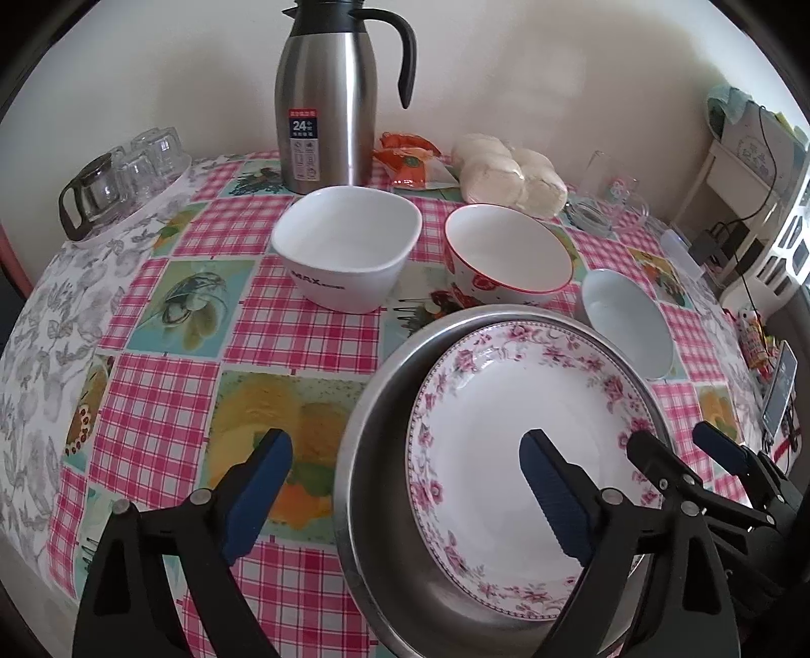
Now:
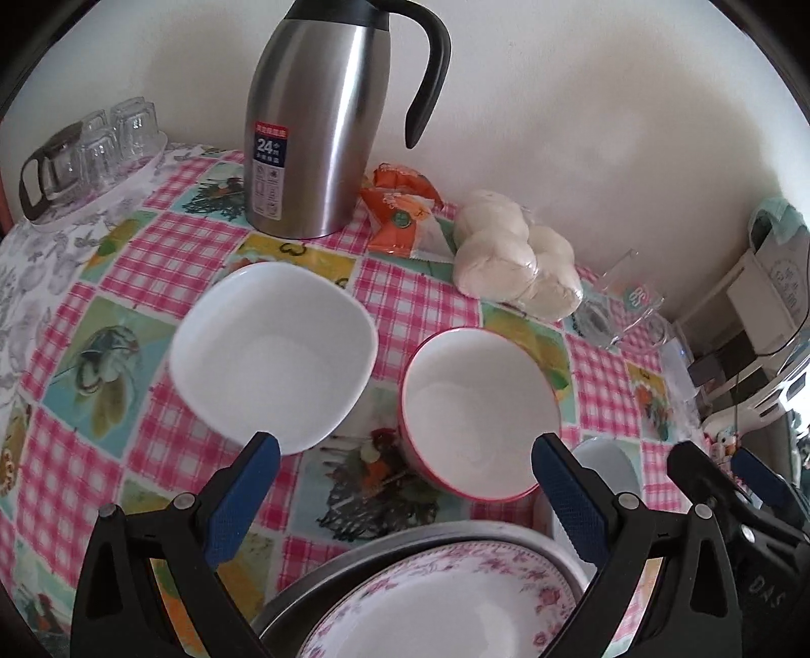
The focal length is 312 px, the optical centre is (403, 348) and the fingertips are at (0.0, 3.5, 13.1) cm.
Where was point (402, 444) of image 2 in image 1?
[456, 298]
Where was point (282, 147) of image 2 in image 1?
[313, 123]
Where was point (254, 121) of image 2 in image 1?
[286, 110]
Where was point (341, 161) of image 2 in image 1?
[357, 130]
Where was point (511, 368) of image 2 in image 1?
[524, 227]
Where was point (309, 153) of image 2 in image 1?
[331, 127]
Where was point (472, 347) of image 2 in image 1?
[492, 214]
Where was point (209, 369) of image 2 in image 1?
[305, 252]
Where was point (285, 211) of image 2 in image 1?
[322, 172]
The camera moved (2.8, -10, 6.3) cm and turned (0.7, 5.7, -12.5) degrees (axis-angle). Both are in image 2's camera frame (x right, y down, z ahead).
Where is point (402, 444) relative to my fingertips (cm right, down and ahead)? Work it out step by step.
Match in image 1: (456, 298)
Lens distortion: small
With the camera's turn undone = (456, 298) rotated by (-0.7, -5.7, 12.5) degrees = (434, 312)
Disparity in y = 312 − 444 = -132 px
Pixels from centre = 312 − 348 = -36 px
Depth = (focal length × move down − pixels from centre × move ahead) / disparity = (312 × (-10) − (-36) × 6.3) / (-132) = (-3120 − (-226.8)) / (-132) = -2893.2 / (-132) = 21.9 cm
Right of the camera ≈ -0.1 cm
Down from the camera ≈ 7.0 cm
From the fingertips = (right, down, depth) − fingertips = (-0.1, 7.0, 21.9) − (0.0, 3.5, 13.1) = (-0.1, 3.5, 8.8) cm
Between the fingers? no
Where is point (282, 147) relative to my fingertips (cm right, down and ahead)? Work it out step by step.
Match in image 1: (313, 123)
Lens distortion: too large to triangulate
Depth by eye ≈ 19.8 cm
Right of the camera ≈ -9.8 cm
Down from the camera ≈ -16.2 cm
From the fingertips = (right, down, depth) − fingertips = (-9.8, -16.2, 19.8) − (0.0, 3.5, 13.1) = (-9.8, -19.7, 6.7) cm
Between the fingers? no
